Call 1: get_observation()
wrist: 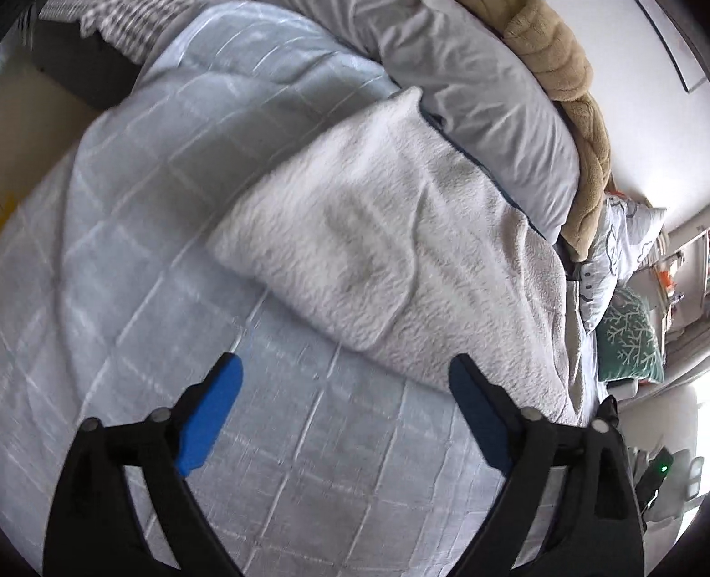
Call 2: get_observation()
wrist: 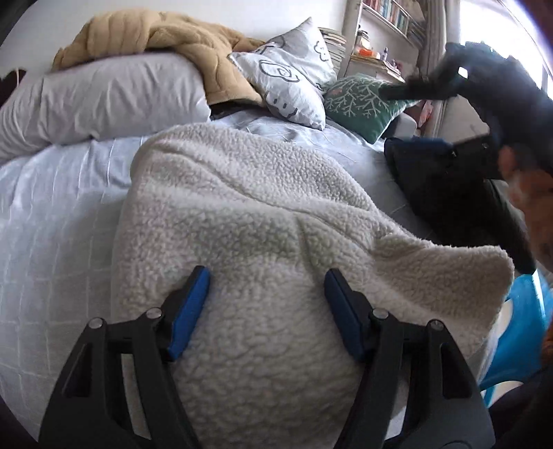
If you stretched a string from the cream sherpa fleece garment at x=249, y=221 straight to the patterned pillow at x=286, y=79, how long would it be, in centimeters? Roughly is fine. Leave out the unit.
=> 60
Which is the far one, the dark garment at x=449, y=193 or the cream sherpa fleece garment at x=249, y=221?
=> dark garment
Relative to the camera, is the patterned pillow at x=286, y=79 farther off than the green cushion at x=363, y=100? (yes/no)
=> no
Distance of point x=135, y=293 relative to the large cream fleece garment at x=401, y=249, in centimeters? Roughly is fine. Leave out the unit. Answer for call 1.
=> 20
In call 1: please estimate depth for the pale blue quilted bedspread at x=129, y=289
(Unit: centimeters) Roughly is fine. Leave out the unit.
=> 14
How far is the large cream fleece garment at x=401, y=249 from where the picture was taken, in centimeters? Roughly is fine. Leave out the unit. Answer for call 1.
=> 22
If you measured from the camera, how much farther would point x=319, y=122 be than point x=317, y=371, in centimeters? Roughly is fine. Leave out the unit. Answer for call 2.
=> 52
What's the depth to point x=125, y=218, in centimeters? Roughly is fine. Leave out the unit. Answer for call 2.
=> 12
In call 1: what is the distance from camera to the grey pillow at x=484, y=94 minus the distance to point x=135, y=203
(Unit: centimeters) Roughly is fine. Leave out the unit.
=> 18
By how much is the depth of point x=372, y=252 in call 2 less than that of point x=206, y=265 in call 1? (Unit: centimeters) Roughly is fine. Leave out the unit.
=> 4
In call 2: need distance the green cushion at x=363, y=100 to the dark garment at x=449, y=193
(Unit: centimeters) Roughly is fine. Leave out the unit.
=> 59
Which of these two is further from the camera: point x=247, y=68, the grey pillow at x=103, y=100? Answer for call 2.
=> point x=247, y=68
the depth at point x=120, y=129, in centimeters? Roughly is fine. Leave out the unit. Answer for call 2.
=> 38
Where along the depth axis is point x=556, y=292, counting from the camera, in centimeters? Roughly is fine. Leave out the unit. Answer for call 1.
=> 37
